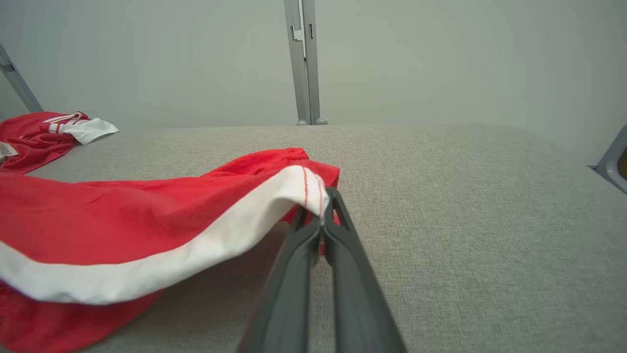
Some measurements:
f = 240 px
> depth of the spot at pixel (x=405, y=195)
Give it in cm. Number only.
24.9
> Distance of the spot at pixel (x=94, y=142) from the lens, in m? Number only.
0.408
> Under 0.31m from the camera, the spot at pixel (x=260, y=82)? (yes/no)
No
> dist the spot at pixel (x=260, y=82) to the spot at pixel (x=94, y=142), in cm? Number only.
41.7
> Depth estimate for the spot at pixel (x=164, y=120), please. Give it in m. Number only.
0.755
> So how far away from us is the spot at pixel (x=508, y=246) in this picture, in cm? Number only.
19.7
